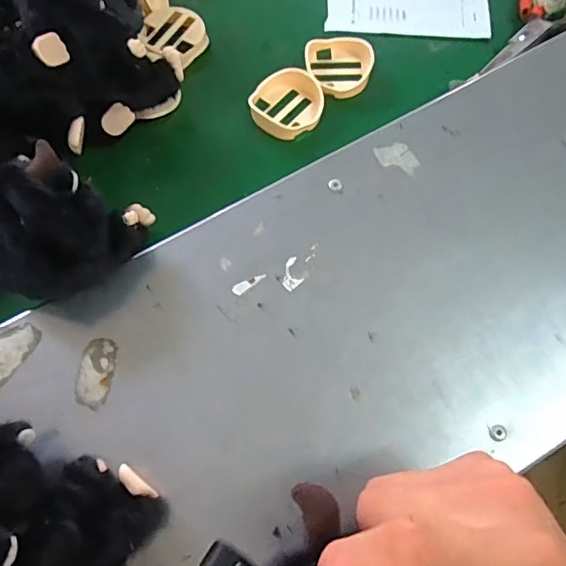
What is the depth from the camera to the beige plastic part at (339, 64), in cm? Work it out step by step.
Edge pixels: (305, 61), (375, 61)
Physical span parallel to the image plane ≈ 5.8 cm
Apparent span = 375 - 305 = 70 px
Focal length ≈ 520 px
Distance from the camera = focal length * physical span / apparent span = 520 * 5.8 / 70 = 43.1 cm
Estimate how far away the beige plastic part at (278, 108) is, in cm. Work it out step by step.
Edge pixels: (247, 103), (324, 103)
Physical span parallel to the image plane ≈ 6.2 cm
Apparent span = 324 - 247 = 77 px
Distance from the camera = focal length * physical span / apparent span = 520 * 6.2 / 77 = 41.9 cm
